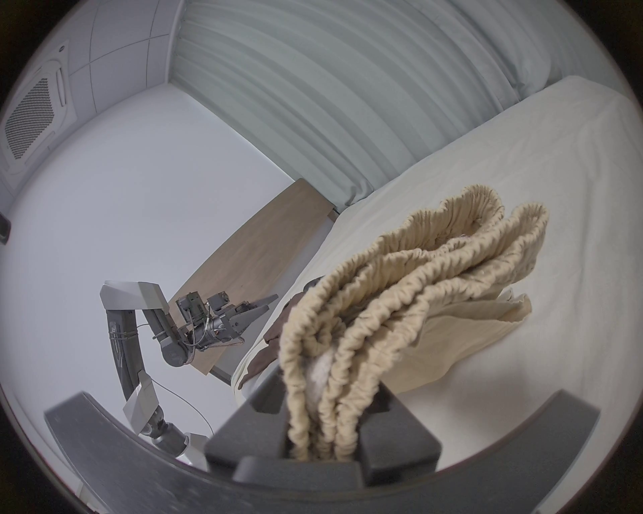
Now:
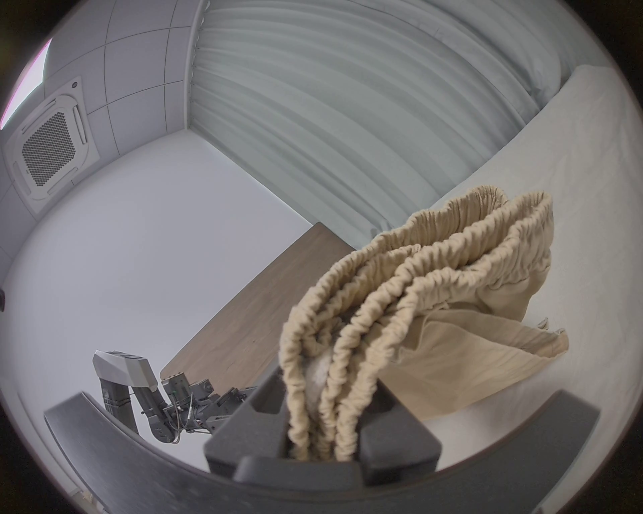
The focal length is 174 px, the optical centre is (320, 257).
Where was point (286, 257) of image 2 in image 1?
[270, 209]
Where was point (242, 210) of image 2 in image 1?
[226, 164]
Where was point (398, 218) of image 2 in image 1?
[377, 178]
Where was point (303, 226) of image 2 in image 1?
[285, 181]
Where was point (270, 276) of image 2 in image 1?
[255, 226]
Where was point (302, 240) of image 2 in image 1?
[285, 194]
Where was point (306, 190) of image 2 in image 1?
[291, 146]
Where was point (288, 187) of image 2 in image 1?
[273, 143]
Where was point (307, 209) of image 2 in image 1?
[291, 164]
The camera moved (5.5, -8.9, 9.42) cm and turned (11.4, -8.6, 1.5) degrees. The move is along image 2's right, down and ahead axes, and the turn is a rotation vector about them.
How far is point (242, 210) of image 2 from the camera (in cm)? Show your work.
In image 1: (226, 164)
Lens distortion: too large to triangulate
Estimated depth ≈ 128.2 cm
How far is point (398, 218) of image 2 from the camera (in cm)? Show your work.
In image 1: (377, 178)
Lens distortion: too large to triangulate
Estimated depth ≈ 107.0 cm
